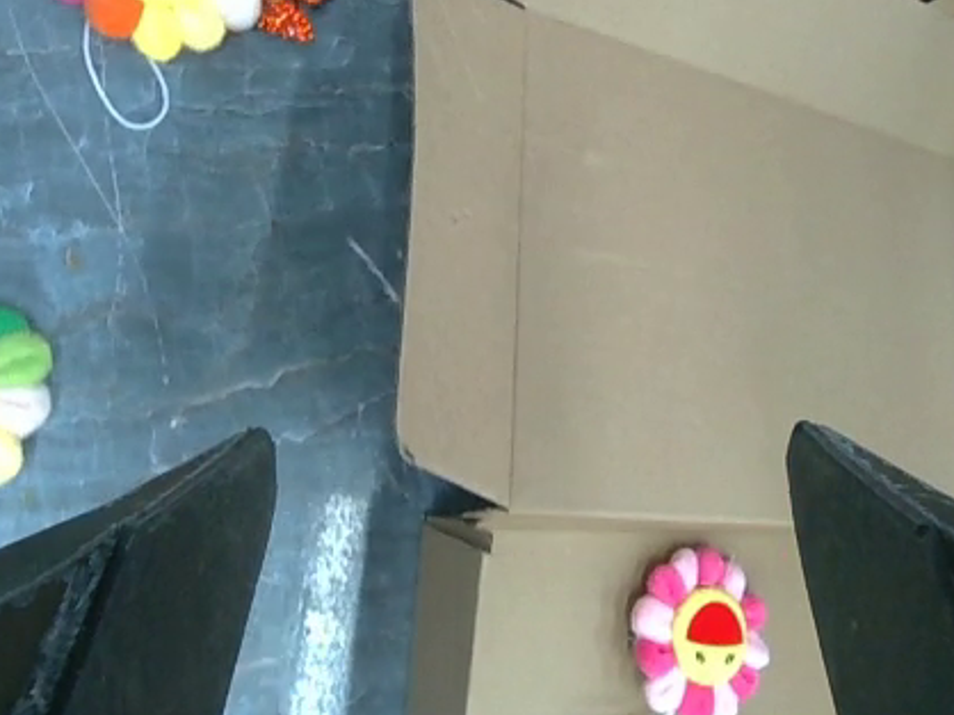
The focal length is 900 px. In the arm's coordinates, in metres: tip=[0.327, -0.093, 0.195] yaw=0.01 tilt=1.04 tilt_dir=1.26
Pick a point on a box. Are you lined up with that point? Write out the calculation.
Box: at (706, 225)
Going straight down, the gripper lands at: (283, 423)
Offset right in the image: about 0.150 m
Offset up in the image: about 0.075 m
Image right, in the arm's axes = (cos(yaw), sin(yaw)) = (cos(0.01), sin(0.01)) = (1.000, 0.010)
Image up, in the arm's axes = (-sin(yaw), cos(yaw)) = (-0.010, 1.000)
Move = offset right * image right + offset up * image up = 0.150 * (1.000, 0.010) + 0.075 * (-0.010, 1.000) = (0.149, 0.076) m
New position = tip + move = (0.327, -0.093) + (0.149, 0.076) = (0.476, -0.017) m
Length of the move = sqrt(0.149^2 + 0.076^2) = 0.167 m
Lined up (within 0.02 m)? 0.167 >= 0.02, so no
